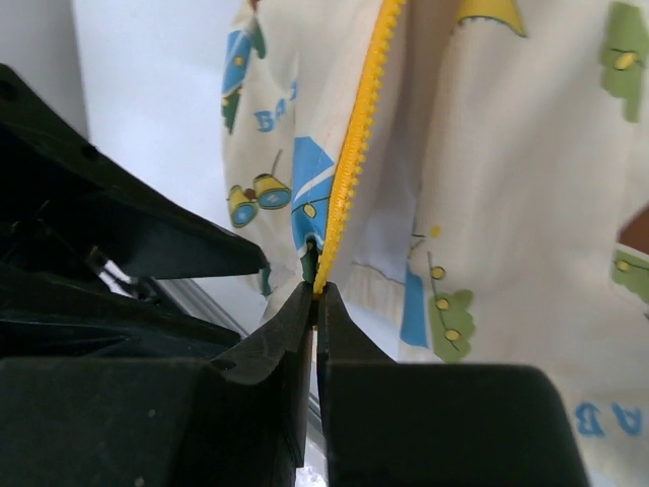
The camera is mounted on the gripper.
**Question:** Is pixel (167, 179) at a shallower depth than the teeth located at (316, 294)?
**Answer:** No.

**Question:** Seen from the camera, which is farther off, pixel (403, 226) or pixel (322, 307)?
**Answer:** Pixel (403, 226).

**Question:** Tell me how far into the scene pixel (463, 301) sits, measured from the camera.
**Answer:** 192 mm.

**Question:** What's the z-distance of pixel (601, 411) from the camera?
**Answer:** 168 mm.

**Question:** What's the distance from my viewpoint to pixel (558, 251)?
**Answer:** 167 mm.

